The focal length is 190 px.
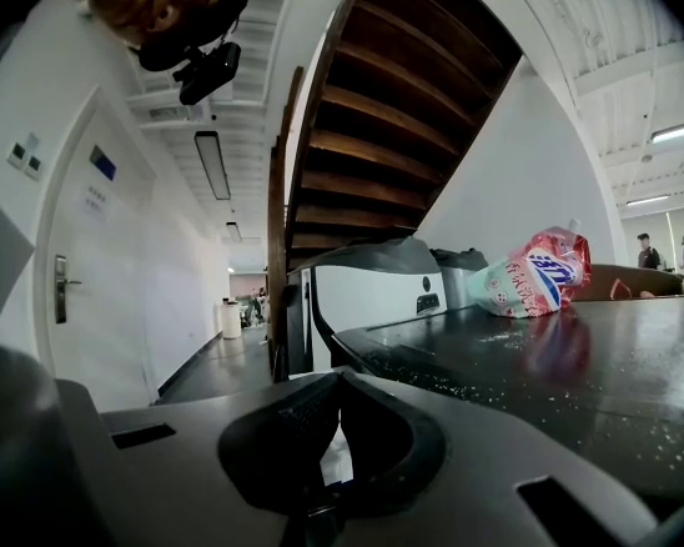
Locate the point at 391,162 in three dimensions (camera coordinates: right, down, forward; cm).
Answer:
(36.6, -81.7, 126.8)

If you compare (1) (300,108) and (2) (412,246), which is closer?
(2) (412,246)

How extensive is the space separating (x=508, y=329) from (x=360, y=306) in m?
0.38

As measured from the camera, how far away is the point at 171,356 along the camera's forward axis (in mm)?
1672

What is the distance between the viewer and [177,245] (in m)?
2.08

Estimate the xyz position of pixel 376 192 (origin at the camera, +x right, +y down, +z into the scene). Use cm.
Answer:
(28.0, -65.5, 146.4)

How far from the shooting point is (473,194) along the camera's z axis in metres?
1.31

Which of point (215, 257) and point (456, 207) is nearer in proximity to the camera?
point (456, 207)

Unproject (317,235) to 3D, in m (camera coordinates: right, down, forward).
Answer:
(-0.228, -0.358, 1.750)

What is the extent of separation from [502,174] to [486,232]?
47.0 centimetres

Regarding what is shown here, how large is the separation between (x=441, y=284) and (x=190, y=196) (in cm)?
349.4

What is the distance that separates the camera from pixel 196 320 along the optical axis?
2636 mm

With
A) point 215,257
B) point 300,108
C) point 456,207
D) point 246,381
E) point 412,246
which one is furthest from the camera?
point 215,257

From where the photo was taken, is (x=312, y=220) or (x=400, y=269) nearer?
(x=400, y=269)

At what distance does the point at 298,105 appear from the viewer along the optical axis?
1.16m

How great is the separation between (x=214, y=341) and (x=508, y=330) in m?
4.62

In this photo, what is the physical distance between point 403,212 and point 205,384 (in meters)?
2.87

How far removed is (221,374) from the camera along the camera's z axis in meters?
1.99

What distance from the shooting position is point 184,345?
206.4 cm

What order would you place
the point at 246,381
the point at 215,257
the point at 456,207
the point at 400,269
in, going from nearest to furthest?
the point at 400,269 < the point at 456,207 < the point at 246,381 < the point at 215,257

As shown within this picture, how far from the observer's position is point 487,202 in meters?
1.22

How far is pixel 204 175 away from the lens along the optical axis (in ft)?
7.18

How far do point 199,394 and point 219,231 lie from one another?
3.86m
